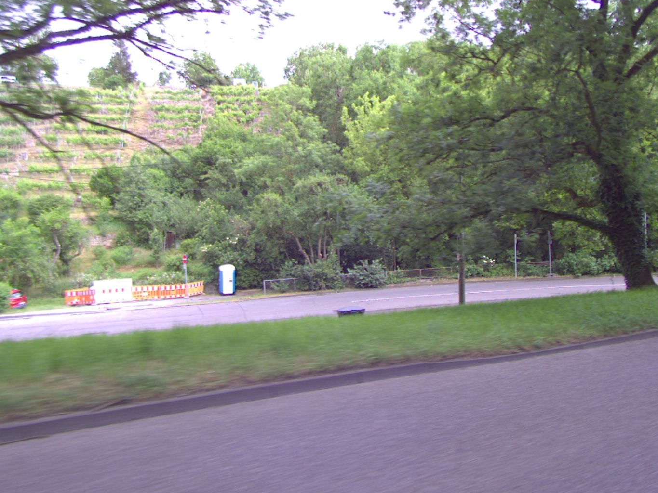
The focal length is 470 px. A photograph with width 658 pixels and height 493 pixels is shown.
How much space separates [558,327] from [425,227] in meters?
6.24

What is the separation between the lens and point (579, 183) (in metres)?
17.7

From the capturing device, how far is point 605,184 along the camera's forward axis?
14.2 meters

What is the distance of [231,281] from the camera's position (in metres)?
37.3

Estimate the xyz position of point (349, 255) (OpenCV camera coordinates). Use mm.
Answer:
(1787, 753, 42717)

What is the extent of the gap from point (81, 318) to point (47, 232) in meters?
16.1

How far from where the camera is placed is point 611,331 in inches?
303

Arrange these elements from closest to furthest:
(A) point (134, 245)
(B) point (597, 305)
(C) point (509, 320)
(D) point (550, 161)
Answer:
(C) point (509, 320) → (B) point (597, 305) → (D) point (550, 161) → (A) point (134, 245)

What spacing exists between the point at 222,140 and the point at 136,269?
20850 millimetres

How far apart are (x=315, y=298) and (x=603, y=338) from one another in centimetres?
2078

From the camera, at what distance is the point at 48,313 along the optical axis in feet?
88.7

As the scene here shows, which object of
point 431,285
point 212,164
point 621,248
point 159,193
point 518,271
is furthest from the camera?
point 212,164

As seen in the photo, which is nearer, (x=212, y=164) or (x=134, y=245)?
(x=134, y=245)

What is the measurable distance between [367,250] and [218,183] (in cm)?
2098

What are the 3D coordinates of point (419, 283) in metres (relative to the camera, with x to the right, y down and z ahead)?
(5.75, 2.28, 30.54)

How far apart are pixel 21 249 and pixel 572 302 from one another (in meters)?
36.1

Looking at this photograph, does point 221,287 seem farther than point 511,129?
Yes

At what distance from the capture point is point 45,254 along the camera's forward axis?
36.1 meters

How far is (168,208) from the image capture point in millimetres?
47456

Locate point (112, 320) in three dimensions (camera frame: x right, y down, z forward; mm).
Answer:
(-11043, 3613, 23973)

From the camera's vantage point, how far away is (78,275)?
35.6m

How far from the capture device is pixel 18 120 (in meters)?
7.35

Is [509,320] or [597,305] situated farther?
[597,305]
